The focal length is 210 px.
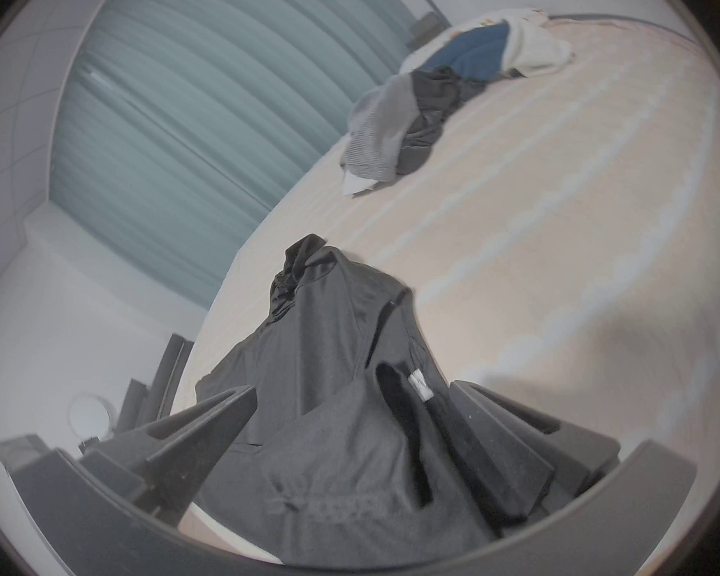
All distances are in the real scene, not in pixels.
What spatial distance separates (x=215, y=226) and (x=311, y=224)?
1.631 metres

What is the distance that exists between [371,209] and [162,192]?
201.4 centimetres

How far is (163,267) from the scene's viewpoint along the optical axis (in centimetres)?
173.8

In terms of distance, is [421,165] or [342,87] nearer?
[421,165]

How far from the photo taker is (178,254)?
1.683m

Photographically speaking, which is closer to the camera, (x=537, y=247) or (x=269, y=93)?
(x=537, y=247)

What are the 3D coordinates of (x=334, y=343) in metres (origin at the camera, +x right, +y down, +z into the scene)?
(-0.024, 0.054, 0.205)

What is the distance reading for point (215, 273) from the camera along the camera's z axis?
1.933m

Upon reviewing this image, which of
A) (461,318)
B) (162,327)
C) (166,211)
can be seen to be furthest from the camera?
(162,327)

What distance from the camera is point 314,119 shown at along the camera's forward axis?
1134 mm

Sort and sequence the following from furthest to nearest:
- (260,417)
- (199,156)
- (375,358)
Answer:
(199,156)
(260,417)
(375,358)

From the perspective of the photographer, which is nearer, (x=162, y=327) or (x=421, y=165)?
(x=421, y=165)

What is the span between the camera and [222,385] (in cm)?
34.6

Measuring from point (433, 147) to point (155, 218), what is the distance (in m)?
2.282

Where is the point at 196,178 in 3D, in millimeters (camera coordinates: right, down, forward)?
(-1253, -837, 1251)

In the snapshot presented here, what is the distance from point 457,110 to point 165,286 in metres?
2.874

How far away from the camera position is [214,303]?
102.0cm

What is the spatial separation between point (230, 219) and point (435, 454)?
194.3 cm

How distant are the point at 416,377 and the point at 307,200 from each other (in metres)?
0.625

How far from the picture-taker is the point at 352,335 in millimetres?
195

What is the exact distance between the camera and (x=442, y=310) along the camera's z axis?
0.152 meters

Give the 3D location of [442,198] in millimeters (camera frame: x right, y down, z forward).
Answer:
(90, -95, 211)

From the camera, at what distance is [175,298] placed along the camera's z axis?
1.962m
